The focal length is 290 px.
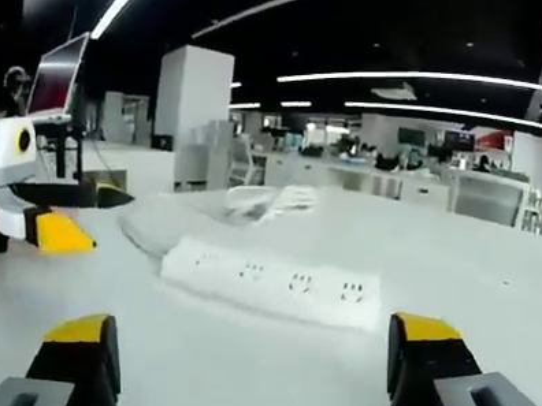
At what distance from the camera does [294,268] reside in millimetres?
260

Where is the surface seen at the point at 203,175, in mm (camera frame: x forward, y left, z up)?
(4567, 1088, 440)

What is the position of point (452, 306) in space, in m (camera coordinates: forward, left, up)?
(0.260, -0.201, -0.115)

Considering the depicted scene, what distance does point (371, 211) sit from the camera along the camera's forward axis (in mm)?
762

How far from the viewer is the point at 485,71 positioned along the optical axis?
3.224 meters

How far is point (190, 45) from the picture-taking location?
4.411m

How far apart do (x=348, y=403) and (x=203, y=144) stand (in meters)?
4.599

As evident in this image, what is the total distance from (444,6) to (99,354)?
142.69 inches

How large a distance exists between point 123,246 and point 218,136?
381.3cm

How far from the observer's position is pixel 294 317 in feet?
0.754

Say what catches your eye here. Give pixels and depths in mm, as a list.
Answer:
- power strip [275,279]: 245 mm
- stand [62,151]: 750 mm

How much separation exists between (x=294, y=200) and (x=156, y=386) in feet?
1.616

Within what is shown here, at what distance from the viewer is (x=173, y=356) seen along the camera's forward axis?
0.169 m

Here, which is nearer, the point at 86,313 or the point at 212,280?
the point at 86,313

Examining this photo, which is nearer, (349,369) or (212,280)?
(349,369)

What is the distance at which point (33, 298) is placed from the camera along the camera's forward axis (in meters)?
0.180

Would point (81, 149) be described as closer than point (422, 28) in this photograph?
Yes

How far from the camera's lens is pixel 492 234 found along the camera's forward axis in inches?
23.79
